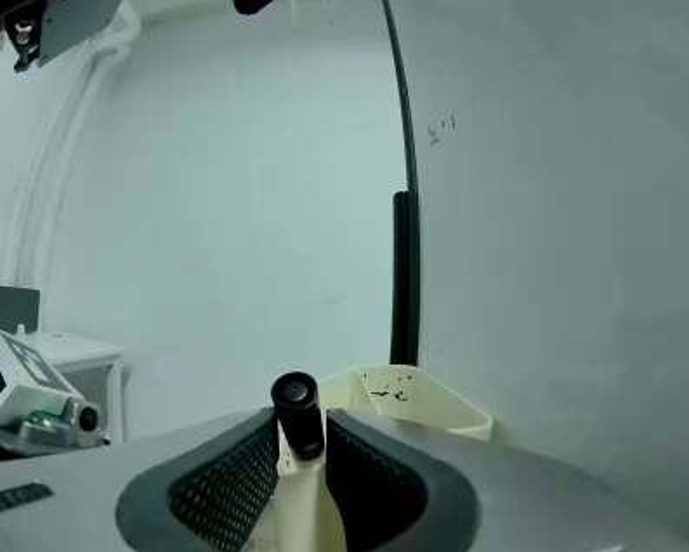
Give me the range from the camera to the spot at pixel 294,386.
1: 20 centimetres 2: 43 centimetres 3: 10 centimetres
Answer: 3: 10 centimetres
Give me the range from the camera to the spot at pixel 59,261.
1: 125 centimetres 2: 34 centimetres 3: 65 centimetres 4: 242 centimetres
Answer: 1: 125 centimetres
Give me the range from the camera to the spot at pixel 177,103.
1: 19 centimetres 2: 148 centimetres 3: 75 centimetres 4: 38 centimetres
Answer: 2: 148 centimetres
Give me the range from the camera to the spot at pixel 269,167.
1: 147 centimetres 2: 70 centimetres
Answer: 1: 147 centimetres
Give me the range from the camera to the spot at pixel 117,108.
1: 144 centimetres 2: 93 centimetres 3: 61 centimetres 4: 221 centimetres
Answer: 1: 144 centimetres
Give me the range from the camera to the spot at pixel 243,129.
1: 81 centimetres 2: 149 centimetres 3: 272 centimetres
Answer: 2: 149 centimetres
